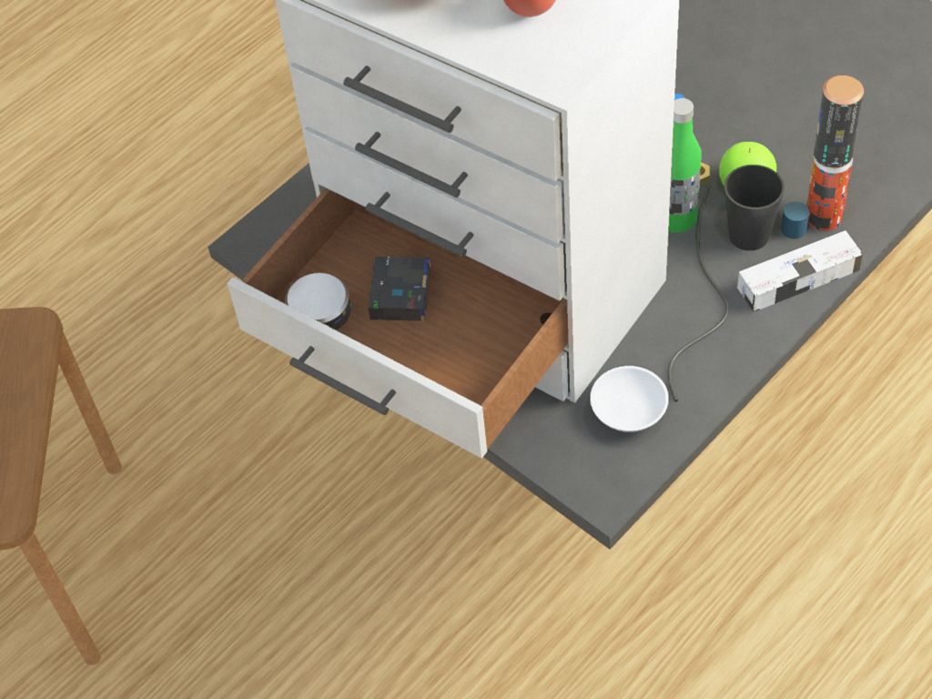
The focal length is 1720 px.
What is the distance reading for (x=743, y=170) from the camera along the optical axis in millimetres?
2413

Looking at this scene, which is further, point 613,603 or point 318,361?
point 613,603

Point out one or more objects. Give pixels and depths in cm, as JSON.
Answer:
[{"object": "cylinder", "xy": [795, 219], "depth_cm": 243.0}, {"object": "box", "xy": [400, 288], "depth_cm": 226.7}]

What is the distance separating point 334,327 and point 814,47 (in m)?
0.943

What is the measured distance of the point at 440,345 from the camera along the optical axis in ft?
7.360

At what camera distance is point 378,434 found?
3150mm

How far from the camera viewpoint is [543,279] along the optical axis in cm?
211.9

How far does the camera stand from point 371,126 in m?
2.093

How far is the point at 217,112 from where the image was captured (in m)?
3.652

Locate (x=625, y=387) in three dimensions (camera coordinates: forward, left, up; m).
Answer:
(2.326, -0.216, -0.051)

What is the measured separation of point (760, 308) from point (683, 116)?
294 millimetres

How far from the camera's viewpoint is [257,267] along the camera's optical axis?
2.236 m

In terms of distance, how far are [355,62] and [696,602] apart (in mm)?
1290

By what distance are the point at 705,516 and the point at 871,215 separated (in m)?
0.735

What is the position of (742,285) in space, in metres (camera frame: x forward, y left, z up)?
(2.395, -0.385, 0.090)

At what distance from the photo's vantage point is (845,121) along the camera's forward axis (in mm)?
2278

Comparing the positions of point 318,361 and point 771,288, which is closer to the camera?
point 318,361

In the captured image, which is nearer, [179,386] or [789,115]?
[789,115]
